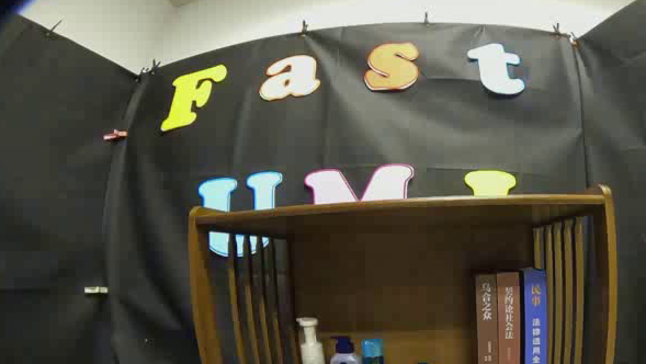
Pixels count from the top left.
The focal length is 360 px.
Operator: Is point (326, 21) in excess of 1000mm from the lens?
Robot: yes
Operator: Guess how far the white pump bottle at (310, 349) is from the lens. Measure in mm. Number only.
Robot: 601
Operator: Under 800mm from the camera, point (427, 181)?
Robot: no
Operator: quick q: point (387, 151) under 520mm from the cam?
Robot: no
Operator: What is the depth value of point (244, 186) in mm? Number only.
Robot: 1246
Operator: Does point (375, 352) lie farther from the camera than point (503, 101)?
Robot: no
